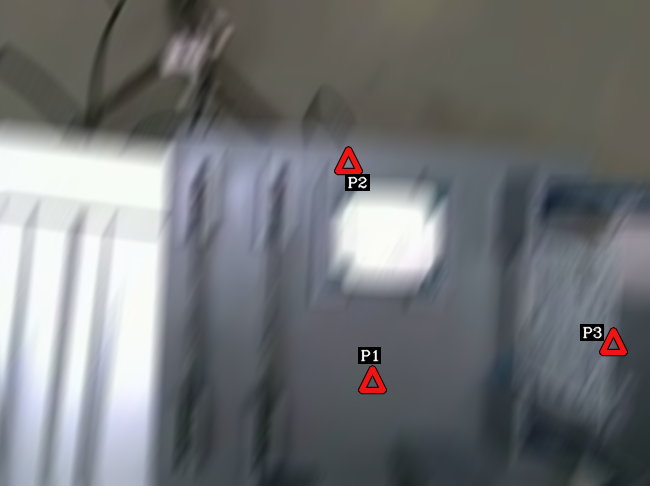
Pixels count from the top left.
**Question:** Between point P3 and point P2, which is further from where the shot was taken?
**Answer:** point P2

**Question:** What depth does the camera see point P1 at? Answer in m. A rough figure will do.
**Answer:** 0.36

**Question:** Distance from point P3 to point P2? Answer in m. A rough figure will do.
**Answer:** 0.14

